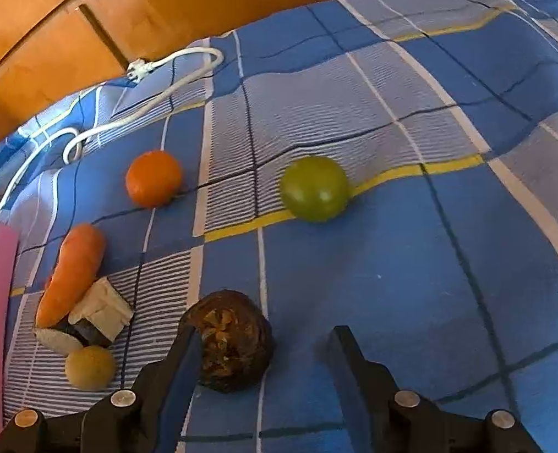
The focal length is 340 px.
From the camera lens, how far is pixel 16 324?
204mm

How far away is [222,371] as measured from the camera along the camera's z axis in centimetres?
11.8

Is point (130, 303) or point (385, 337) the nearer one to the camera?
point (385, 337)

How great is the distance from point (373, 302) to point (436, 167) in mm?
81

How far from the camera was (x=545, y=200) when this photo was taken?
0.116m

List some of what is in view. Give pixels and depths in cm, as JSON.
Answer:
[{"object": "green fruit", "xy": [314, 187], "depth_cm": 15.3}, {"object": "carrot", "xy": [72, 274], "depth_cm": 15.7}, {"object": "blue checked cloth", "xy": [463, 299], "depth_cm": 11.7}, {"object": "dark brown fruit", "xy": [232, 348], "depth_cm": 12.1}]

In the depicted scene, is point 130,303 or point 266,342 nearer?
point 266,342

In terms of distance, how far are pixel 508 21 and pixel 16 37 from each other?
0.595 m

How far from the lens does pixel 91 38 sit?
1.178ft

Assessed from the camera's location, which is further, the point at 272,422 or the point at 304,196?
the point at 304,196

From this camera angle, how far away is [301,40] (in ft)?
0.970

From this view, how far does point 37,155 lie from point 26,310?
0.300m

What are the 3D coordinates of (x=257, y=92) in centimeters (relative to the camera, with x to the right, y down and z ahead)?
(-1.6, -11.0, 26.1)

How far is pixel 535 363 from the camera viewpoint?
0.269 feet

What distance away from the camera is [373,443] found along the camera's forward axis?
0.063m

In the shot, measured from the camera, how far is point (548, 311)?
9.0 cm

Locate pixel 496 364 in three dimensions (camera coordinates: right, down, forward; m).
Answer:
(0.076, 0.046, 0.092)

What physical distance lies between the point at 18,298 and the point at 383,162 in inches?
11.73
